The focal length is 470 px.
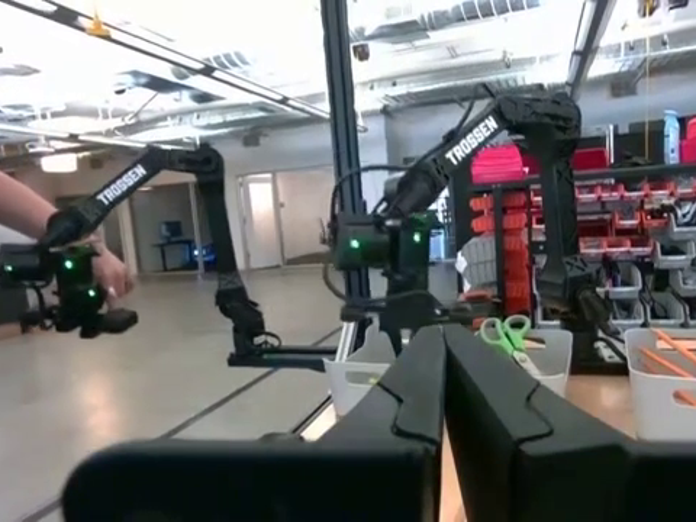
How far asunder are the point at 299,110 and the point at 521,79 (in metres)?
2.240

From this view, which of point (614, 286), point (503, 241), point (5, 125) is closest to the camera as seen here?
point (614, 286)

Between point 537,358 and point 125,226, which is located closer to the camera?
point 537,358

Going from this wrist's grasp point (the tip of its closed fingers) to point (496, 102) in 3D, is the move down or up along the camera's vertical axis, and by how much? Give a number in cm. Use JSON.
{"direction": "up", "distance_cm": 24.2}

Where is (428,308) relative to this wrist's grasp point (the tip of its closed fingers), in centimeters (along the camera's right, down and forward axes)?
(8.6, 4.3, 50.4)

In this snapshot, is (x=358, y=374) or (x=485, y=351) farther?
(x=358, y=374)

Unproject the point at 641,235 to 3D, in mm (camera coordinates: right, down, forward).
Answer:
(1370, -119, 2056)

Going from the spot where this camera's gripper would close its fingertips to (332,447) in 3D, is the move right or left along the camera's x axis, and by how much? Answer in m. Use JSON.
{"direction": "left", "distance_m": 0.022}

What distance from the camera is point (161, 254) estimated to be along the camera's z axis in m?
5.125

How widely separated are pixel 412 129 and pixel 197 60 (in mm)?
2106

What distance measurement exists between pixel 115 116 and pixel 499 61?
386.1cm

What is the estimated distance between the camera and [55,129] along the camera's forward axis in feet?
16.618

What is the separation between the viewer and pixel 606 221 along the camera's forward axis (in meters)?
2.165

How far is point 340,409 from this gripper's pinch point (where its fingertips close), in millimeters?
562

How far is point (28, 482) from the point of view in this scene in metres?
2.245

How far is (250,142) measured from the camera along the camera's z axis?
5.172 m

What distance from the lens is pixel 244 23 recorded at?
12.182 ft

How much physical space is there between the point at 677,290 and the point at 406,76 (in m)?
3.253

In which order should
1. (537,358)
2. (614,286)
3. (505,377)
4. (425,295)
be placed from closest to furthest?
(505,377) → (425,295) → (537,358) → (614,286)

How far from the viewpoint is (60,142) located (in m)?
5.199

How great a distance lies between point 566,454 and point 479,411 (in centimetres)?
2.5

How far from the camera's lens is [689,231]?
1882 mm

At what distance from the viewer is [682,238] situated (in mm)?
1906

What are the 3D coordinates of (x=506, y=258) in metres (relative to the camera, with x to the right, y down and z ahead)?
(0.931, -0.012, 2.666)

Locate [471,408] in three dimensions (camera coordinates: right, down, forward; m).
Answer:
(0.020, 0.024, 0.075)

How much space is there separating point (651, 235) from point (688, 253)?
0.536 ft

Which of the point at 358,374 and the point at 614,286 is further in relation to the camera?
the point at 614,286
